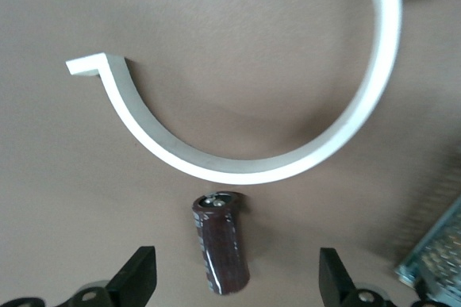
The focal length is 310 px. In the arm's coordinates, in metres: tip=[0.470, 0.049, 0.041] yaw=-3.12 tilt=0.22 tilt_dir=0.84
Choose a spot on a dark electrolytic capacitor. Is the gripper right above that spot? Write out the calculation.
Dark electrolytic capacitor: pixel (216, 210)
Where the gripper would land: (252, 223)
Gap right in the image ≈ -0.020 m
Gap up in the image ≈ 0.017 m
Image right, in the arm's axes = (cos(yaw), sin(yaw)) = (cos(-3.12), sin(-3.12)) = (-1.000, -0.022)
Image up, in the arm's axes = (-sin(yaw), cos(yaw)) = (0.022, -1.000)
Move = gap right · image right + gap up · image up = -0.020 · (-1.000, -0.022) + 0.017 · (0.022, -1.000) = (0.020, -0.017) m
Goal = tip + move = (0.470, 0.049) + (0.020, -0.017) = (0.490, 0.032) m
Length of the move = √(0.020² + (-0.017)²) = 0.026 m
Lined up (within 0.02 m)? 0.026 ≥ 0.02, so no
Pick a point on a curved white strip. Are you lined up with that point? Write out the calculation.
Curved white strip: pixel (189, 159)
Where the gripper would land: (252, 223)
Gap right in the image ≈ -0.034 m
Gap up in the image ≈ 0.051 m
Image right, in the arm's axes = (cos(yaw), sin(yaw)) = (cos(-3.12), sin(-3.12)) = (-1.000, -0.022)
Image up, in the arm's axes = (-sin(yaw), cos(yaw)) = (0.022, -1.000)
Move = gap right · image right + gap up · image up = -0.034 · (-1.000, -0.022) + 0.051 · (0.022, -1.000) = (0.035, -0.050) m
Goal = tip + move = (0.470, 0.049) + (0.035, -0.050) = (0.505, -0.001) m
Length of the move = √(0.035² + (-0.050)²) = 0.061 m
Lined up (within 0.02 m)? 0.061 ≥ 0.02, so no
